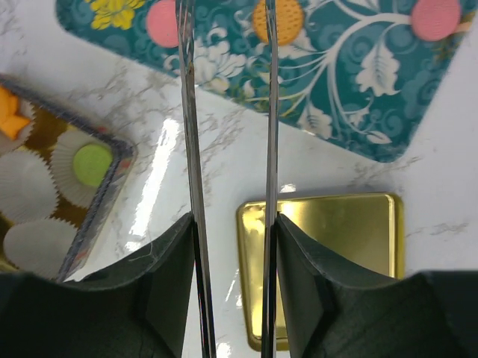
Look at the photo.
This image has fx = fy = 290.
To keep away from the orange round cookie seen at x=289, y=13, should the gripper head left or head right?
Left.

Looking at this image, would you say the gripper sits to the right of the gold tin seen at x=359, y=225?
No.

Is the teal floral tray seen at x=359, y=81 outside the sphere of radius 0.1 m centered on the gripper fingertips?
Yes.

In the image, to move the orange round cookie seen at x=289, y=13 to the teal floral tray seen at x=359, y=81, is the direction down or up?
Down.

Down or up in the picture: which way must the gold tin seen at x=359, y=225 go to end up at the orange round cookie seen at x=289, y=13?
Up.

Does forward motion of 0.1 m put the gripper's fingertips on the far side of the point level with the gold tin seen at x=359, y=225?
Yes.

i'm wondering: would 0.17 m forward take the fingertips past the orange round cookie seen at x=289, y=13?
No.

